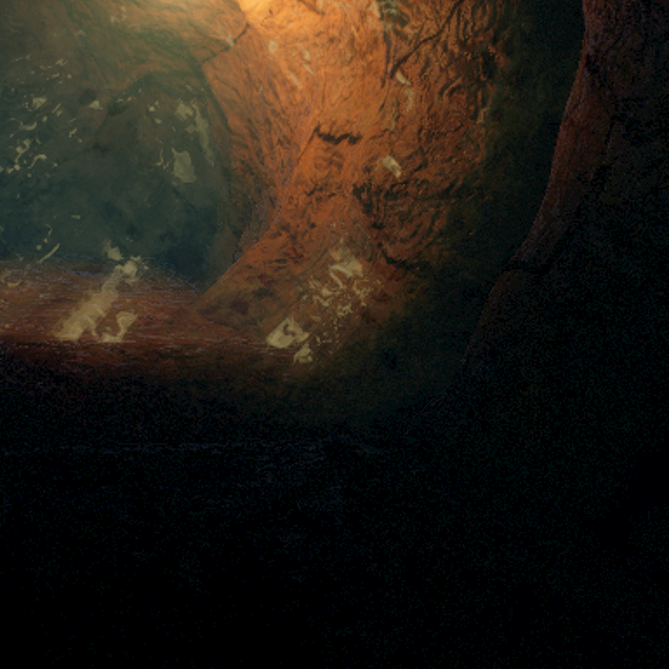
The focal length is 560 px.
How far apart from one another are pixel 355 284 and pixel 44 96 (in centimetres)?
793

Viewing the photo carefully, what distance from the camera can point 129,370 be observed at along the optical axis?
378 cm

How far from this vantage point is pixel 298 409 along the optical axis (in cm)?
402

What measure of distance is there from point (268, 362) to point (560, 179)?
2.51 meters

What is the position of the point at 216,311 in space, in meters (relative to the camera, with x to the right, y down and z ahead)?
(-1.44, -0.30, 6.73)

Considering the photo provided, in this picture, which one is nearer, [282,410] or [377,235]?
[282,410]

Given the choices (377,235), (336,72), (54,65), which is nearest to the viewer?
(377,235)

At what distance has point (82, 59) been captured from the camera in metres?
9.32

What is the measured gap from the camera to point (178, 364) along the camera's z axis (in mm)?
4055

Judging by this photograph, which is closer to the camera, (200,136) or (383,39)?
(383,39)

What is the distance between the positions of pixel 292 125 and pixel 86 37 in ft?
14.8

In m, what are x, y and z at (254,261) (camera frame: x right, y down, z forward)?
(-1.00, -0.93, 6.84)

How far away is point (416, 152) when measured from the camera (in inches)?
188

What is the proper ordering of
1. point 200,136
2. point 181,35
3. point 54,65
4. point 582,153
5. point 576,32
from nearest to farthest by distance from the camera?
point 582,153
point 576,32
point 181,35
point 54,65
point 200,136

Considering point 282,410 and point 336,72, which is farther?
point 336,72

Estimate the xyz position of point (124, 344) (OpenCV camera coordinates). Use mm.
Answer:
(-1632, 66, 4283)

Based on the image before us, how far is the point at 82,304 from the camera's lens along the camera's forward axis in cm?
619

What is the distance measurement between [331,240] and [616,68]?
3379mm

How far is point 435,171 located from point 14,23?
8.53 m

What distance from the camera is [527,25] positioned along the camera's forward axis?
4.07 metres

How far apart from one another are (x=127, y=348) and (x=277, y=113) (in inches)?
204

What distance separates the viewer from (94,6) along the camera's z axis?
838 centimetres

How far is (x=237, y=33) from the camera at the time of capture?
316 inches
